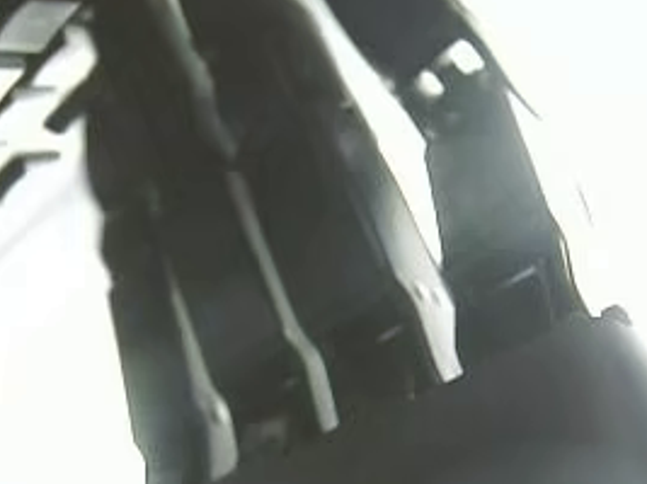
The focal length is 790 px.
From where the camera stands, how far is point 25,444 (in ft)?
1.608

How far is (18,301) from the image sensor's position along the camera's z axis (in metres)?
0.464

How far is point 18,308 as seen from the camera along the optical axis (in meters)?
0.465

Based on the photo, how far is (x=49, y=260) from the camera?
0.454 metres

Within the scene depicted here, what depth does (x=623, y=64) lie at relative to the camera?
37.1 centimetres

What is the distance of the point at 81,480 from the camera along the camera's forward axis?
49.1 cm
